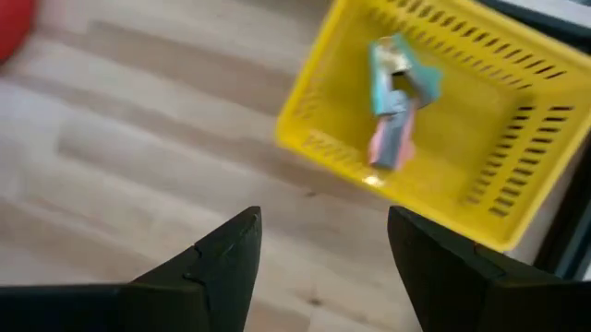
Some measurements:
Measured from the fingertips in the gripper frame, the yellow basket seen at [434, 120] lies three inches to the right, zero inches up and five inches forward.
